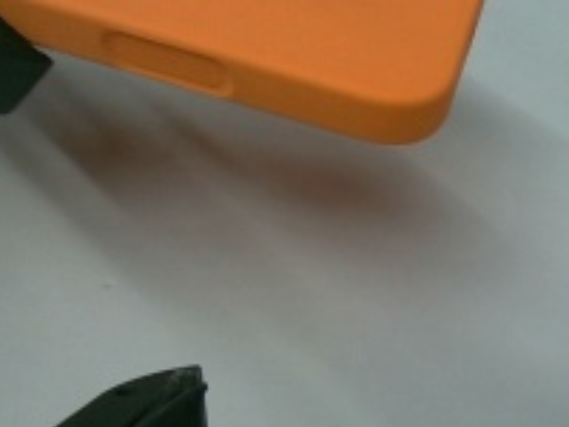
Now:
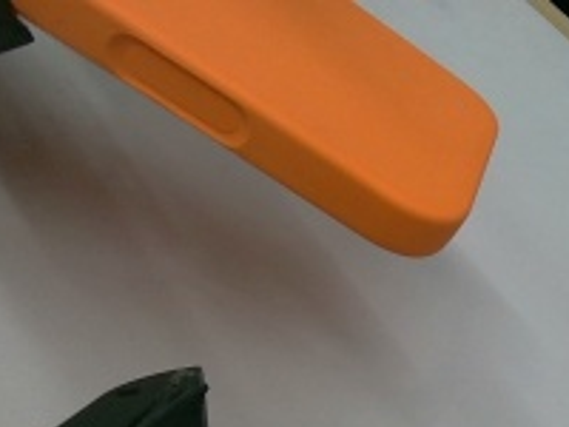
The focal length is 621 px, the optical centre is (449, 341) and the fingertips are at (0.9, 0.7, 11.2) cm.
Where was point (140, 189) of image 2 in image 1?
[204, 148]
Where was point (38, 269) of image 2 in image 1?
[139, 243]
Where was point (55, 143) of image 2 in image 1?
[123, 130]
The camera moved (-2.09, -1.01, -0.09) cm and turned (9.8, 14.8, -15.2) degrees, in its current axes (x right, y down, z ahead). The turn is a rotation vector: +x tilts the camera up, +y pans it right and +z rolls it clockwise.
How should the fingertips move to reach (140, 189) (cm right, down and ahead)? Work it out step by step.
Same point in image 1: (204, 148)
Lens distortion: small
Corrected for the turn = (204, 148) rotated by (-9.8, -14.8, 15.2) degrees = (67, 157)
Disparity in x = 67 - 140 = -73 px
Pixels from centre = 67 - 449 = -382 px
Depth = (focal length · move right - pixels from centre · move ahead) / disparity = (621 · (-2.09) - (-382) · (-0.09)) / (-73) = (-1297.89 - 34.38) / (-73) = -1332.27 / (-73) = 18.3 cm
Right of the camera = (x - centre x) · depth / focal length = (140 - 449) · 18.3 / 621 = -9.1 cm
Down from the camera = (y - centre y) · depth / focal length = (189 - 341) · 18.3 / 621 = -4.5 cm
From the fingertips = (right, down, depth) - fingertips = (-9.1, -4.5, 18.3) - (0.9, 0.7, 11.2) = (-10.0, -5.2, 7.1) cm
Would the fingertips close on that exact spot? no
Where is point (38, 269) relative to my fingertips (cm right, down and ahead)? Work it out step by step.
Same point in image 1: (139, 243)
Lens distortion: small
Corrected for the turn = (139, 243) rotated by (-9.8, -14.8, 15.2) degrees = (-52, 229)
Disparity in x = -52 - 38 = -90 px
Pixels from centre = -52 - 449 = -501 px
Depth = (focal length · move right - pixels from centre · move ahead) / disparity = (621 · (-2.09) - (-501) · (-0.09)) / (-90) = (-1297.89 - 45.09) / (-90) = -1342.98 / (-90) = 14.9 cm
Right of the camera ≈ -10.0 cm
Down from the camera ≈ -1.8 cm
From the fingertips = (right, down, depth) - fingertips = (-10.0, -1.8, 14.9) - (0.9, 0.7, 11.2) = (-10.9, -2.5, 3.7) cm
Would the fingertips close on that exact spot? no
